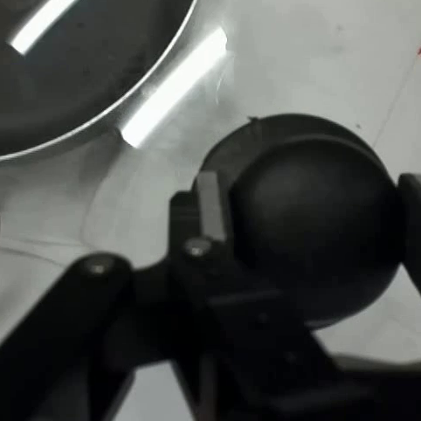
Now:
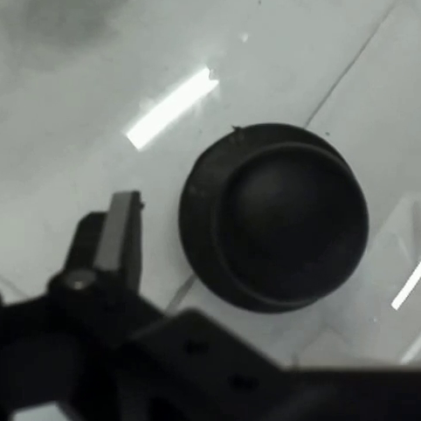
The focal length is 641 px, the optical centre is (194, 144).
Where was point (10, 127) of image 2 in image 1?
hidden
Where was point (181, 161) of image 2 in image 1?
hidden
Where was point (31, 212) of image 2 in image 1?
hidden
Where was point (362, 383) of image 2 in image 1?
on the gripper
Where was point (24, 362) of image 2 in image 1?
on the gripper
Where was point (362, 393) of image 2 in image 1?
on the gripper
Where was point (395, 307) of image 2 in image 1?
out of view
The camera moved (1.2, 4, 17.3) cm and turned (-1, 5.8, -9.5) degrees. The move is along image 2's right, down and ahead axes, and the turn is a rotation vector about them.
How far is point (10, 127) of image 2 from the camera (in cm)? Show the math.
Same point in image 1: hidden, so can't triangulate
Depth ≈ 23.3 cm
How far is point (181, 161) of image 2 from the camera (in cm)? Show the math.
Same point in image 1: hidden, so can't triangulate
Depth ≈ 24.0 cm
